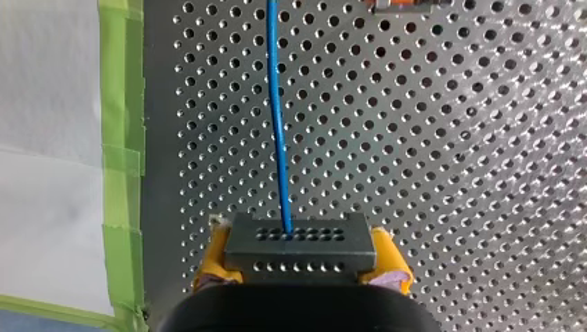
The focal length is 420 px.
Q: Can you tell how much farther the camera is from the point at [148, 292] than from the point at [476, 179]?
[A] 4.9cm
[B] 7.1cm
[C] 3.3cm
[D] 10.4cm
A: D
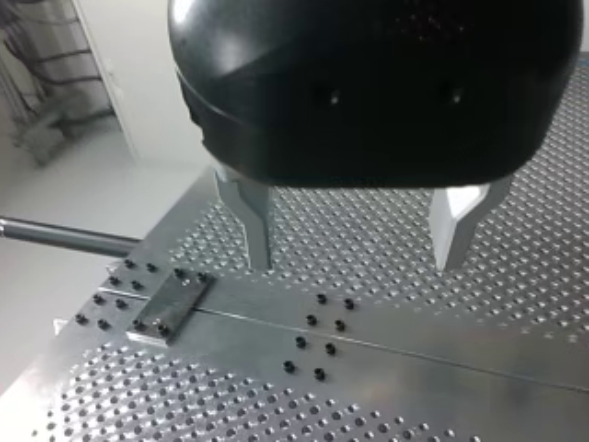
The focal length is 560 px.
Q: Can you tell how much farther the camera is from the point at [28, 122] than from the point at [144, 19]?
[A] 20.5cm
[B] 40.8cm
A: B
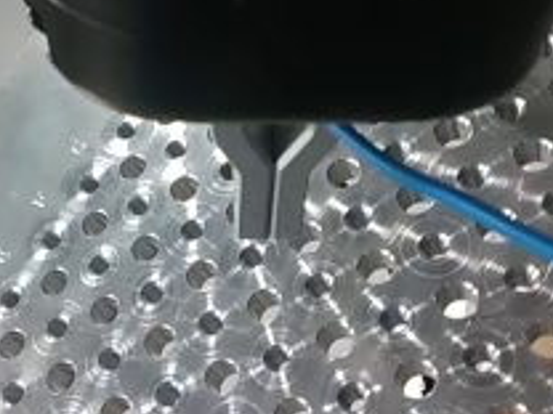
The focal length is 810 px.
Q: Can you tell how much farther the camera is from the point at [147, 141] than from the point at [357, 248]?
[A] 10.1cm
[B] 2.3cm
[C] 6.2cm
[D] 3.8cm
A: D
